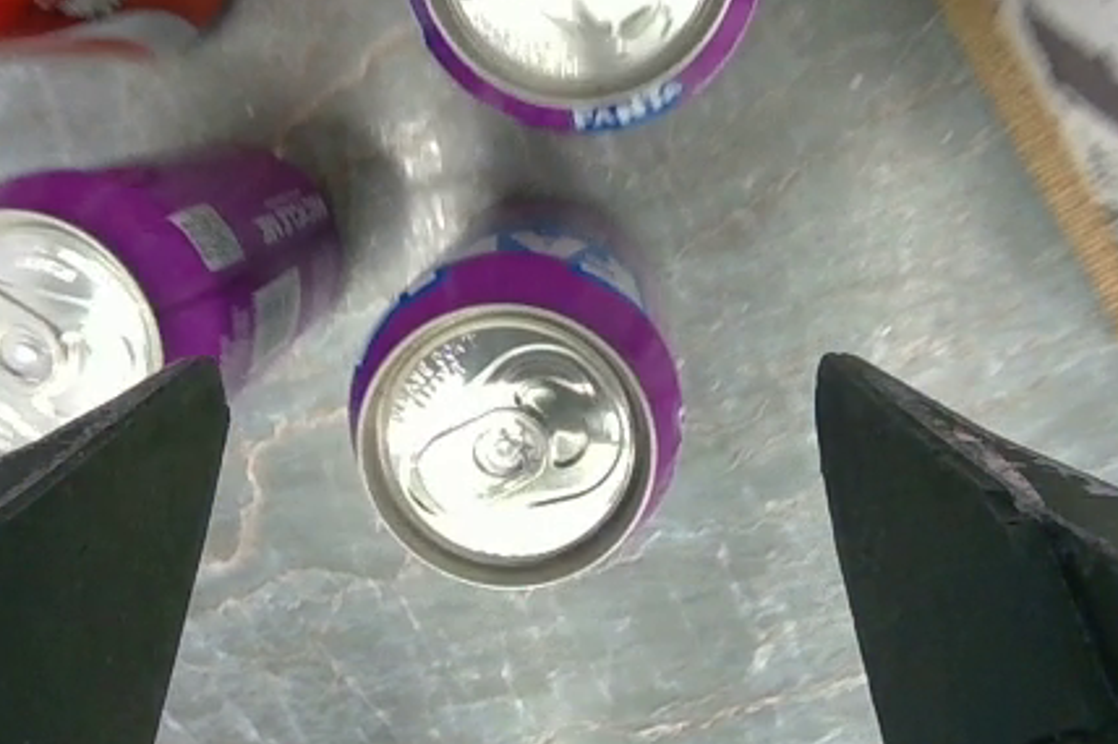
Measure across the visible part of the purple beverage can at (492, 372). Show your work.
True size ≈ 5.9 cm
Opposite edges: (410, 290), (641, 521)
Size in pixels = √((641 - 410)² + (521 - 290)²) = 327 px
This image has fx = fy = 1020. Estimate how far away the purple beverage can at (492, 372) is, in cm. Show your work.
Depth = focal length · true size / size in pixels = 1020 · 5.9 / 327 = 18.4 cm
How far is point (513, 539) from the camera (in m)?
0.18
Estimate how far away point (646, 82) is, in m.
0.17
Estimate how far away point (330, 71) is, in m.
0.29
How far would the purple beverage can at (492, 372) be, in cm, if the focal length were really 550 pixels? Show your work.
Depth = focal length · true size / size in pixels = 550 · 5.9 / 327 = 9.9 cm
